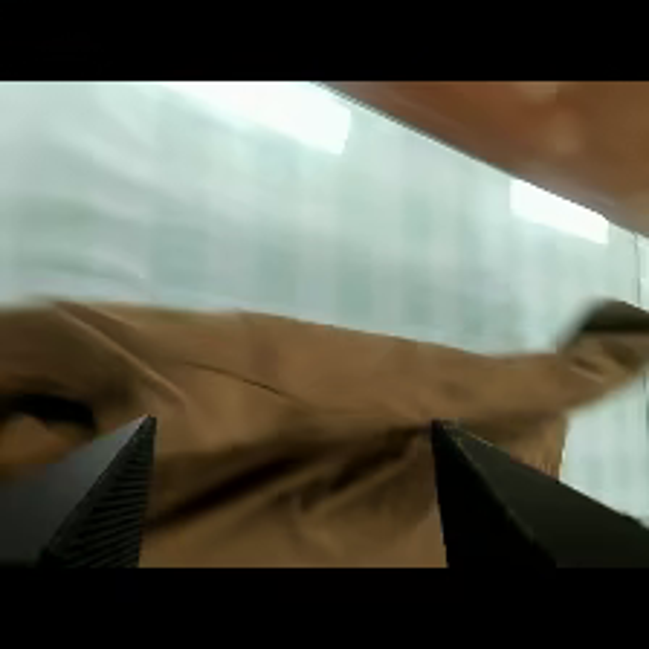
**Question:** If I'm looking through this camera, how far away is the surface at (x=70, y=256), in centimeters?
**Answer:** 36.3 cm

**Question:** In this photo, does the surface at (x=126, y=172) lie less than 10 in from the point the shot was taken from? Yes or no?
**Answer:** no

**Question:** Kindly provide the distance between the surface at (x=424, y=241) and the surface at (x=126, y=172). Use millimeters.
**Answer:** 256 mm

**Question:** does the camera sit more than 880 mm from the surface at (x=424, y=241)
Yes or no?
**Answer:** no

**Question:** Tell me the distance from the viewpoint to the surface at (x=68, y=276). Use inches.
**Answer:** 14.2 in

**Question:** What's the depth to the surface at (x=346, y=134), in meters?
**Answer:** 0.515 m

